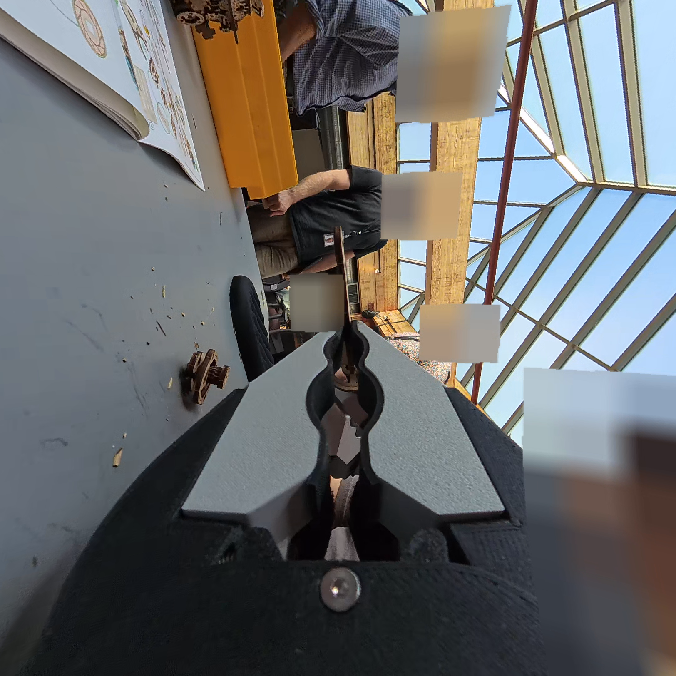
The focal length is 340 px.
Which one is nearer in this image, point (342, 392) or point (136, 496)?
point (136, 496)

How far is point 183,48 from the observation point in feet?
1.183

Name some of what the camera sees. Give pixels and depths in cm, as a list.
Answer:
- bench (59, 301): 9.6 cm

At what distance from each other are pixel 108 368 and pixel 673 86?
6.191 meters

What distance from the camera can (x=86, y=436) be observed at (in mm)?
95

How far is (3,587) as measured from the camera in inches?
2.47

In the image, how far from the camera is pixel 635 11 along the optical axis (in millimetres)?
3901

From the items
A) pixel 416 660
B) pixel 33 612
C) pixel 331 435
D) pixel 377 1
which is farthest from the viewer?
pixel 377 1

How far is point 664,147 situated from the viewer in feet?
14.218

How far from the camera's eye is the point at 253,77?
46.5 centimetres

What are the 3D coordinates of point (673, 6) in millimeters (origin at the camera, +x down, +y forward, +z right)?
(-3417, 3561, 3501)

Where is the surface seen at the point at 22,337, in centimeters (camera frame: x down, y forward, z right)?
(0.1, 8.1, -7.3)

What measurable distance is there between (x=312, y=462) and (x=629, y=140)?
6656mm

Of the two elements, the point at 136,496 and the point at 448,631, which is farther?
the point at 136,496

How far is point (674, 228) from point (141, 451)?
6.572m

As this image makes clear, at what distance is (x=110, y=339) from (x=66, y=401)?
1.25 inches

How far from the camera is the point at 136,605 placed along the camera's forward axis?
48mm

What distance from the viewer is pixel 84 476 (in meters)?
0.090
